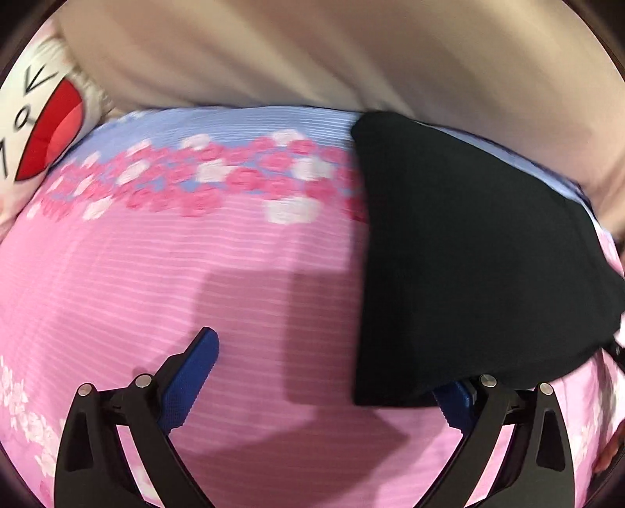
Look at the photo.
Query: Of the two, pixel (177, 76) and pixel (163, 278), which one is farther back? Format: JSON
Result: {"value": "pixel (177, 76)"}
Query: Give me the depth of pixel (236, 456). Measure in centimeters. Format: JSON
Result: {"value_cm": 8.4}
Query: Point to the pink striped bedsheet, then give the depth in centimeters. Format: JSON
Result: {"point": [195, 273], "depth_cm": 13.8}
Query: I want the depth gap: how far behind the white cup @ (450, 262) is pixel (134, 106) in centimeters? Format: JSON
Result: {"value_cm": null}
